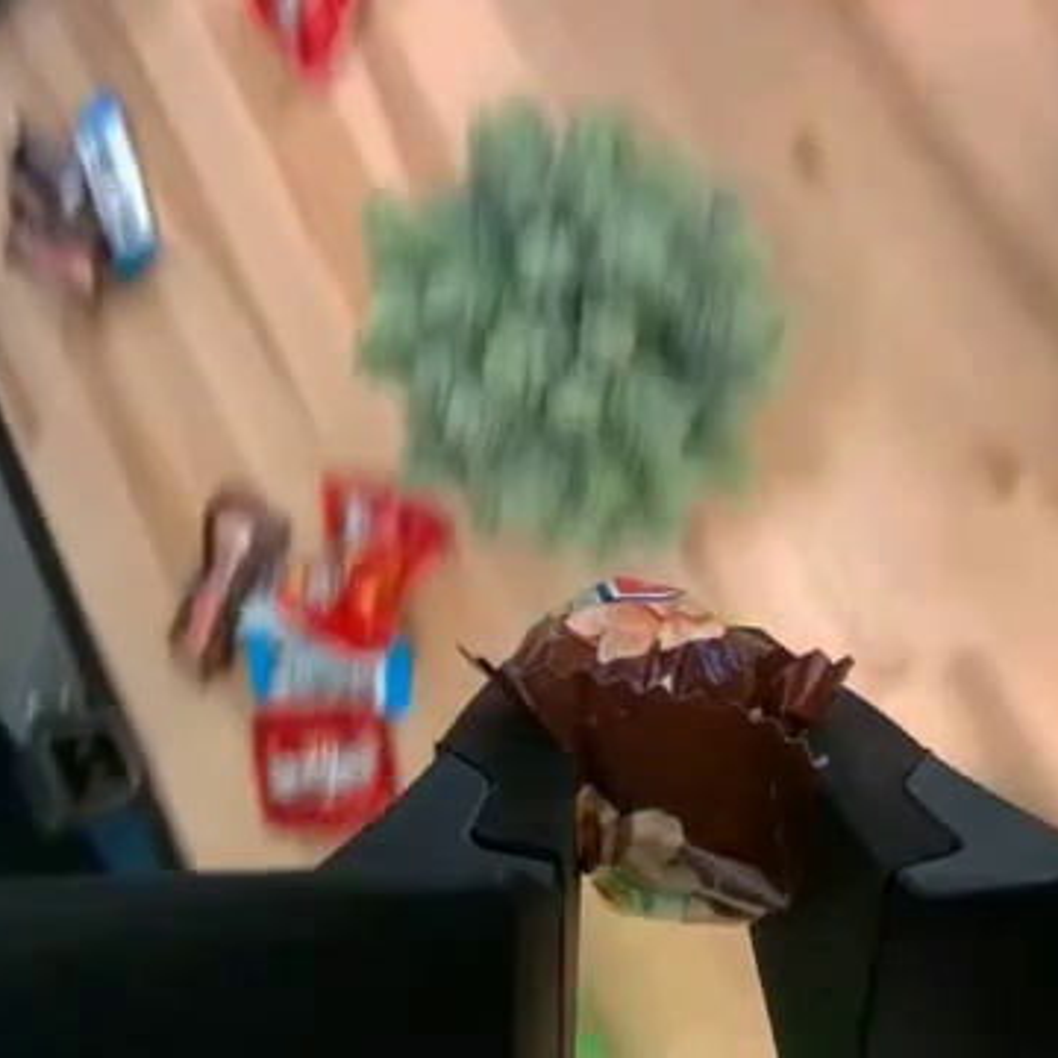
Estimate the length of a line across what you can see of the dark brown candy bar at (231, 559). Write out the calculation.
Real size ≈ 8.9 cm
Edges: (183, 659), (260, 500)
Size in the image = √((260 − 183)² + (659 − 500)²) = 177 px
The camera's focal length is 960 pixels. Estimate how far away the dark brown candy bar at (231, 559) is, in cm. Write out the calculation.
Distance = focal length × real size / size in the image = 960 × 8.9 / 177 = 48.3 cm
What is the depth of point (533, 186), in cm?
29.6
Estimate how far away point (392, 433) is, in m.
0.46
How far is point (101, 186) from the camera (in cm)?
51.1
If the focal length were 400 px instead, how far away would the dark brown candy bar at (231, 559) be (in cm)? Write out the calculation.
Distance = focal length × real size / size in the image = 400 × 8.9 / 177 = 20.1 cm
